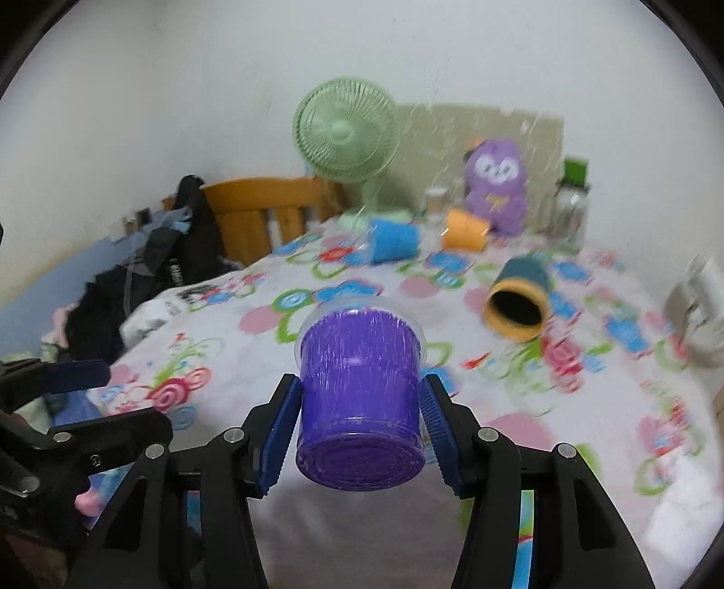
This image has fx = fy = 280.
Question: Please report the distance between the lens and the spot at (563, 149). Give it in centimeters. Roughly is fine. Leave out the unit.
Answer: 43

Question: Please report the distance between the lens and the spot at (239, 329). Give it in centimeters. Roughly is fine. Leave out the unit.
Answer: 30

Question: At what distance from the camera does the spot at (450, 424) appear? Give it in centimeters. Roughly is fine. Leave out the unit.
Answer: 8

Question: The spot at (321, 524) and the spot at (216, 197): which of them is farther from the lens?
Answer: spot at (216, 197)

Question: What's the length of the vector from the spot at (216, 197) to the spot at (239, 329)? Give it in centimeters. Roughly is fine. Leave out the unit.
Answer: 83

